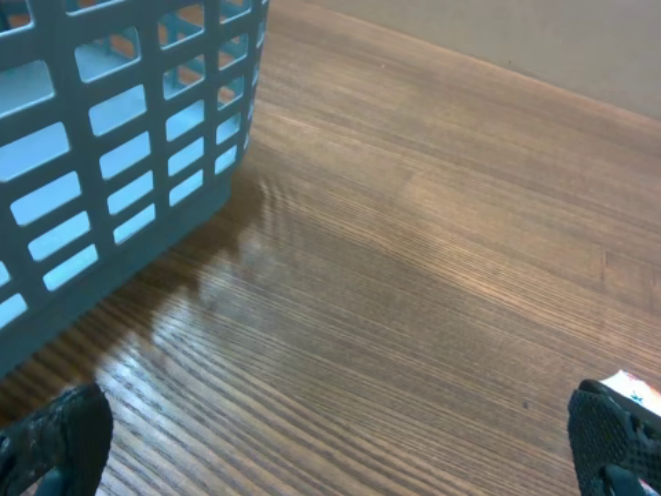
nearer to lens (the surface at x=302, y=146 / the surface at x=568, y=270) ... the surface at x=568, y=270
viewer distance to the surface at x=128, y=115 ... 8 inches
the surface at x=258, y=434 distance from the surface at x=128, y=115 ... 6 inches
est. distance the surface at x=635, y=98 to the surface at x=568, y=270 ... 13 inches
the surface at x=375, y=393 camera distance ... 9 inches
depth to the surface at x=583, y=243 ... 14 inches
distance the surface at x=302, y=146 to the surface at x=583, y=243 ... 9 inches
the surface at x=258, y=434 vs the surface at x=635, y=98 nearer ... the surface at x=258, y=434
